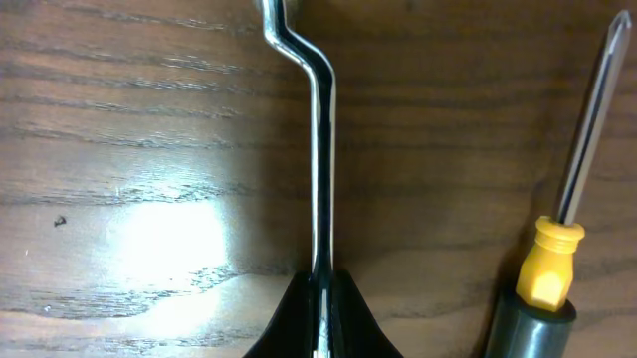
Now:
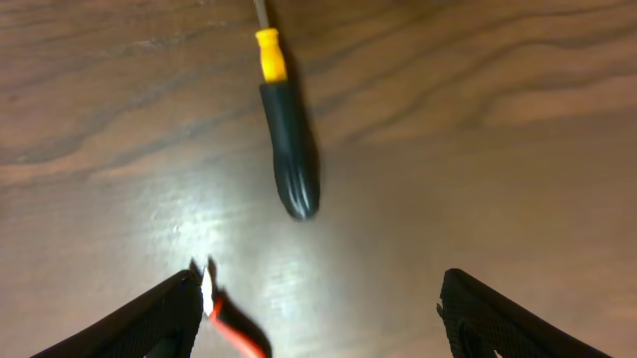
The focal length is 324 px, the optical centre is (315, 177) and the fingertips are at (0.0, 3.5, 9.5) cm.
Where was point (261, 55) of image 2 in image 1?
[545, 260]
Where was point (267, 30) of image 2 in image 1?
[573, 229]
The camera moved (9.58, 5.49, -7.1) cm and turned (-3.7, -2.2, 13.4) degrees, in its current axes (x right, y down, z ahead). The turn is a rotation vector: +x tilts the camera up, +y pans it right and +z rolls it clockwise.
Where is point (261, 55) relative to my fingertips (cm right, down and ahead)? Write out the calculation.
Match in image 1: (545, 260)
Lens distortion: small
With the camera's turn undone = (545, 260) rotated by (3.7, 2.2, -13.4) degrees = (573, 183)
Disparity in x = 573 - 261 = 312 px
Pixels from centre = 573 - 315 = 258 px
Depth = (focal length * move right - pixels from centre * move ahead) / disparity = (324 * 9.58 - 258 * (-7.1)) / 312 = (3103.92 - (-1831.8)) / 312 = 4935.72 / 312 = 15.8 cm
Right of the camera = (x - centre x) * depth / focal length = (261 - 315) * 15.8 / 324 = -2.6 cm
Down from the camera = (y - centre y) * depth / focal length = (55 - 177) * 15.8 / 324 = -5.9 cm
From the fingertips = (right, down, depth) - fingertips = (-2.6, -5.9, 15.8) - (0.0, 3.5, 9.5) = (-2.6, -9.4, 6.3) cm
Between the fingers? no
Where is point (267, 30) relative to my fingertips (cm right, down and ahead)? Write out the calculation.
Match in image 1: (573, 229)
Lens distortion: small
With the camera's turn undone = (573, 229) rotated by (3.7, 2.2, -13.4) degrees = (596, 145)
Disparity in x = 596 - 267 = 329 px
Pixels from centre = 596 - 315 = 281 px
Depth = (focal length * move right - pixels from centre * move ahead) / disparity = (324 * 9.58 - 281 * (-7.1)) / 329 = (3103.92 - (-1995.1)) / 329 = 5099.02 / 329 = 15.5 cm
Right of the camera = (x - centre x) * depth / focal length = (267 - 315) * 15.5 / 324 = -2.3 cm
Down from the camera = (y - centre y) * depth / focal length = (30 - 177) * 15.5 / 324 = -7.0 cm
From the fingertips = (right, down, depth) - fingertips = (-2.3, -7.0, 15.5) - (0.0, 3.5, 9.5) = (-2.3, -10.5, 6.0) cm
Between the fingers? no
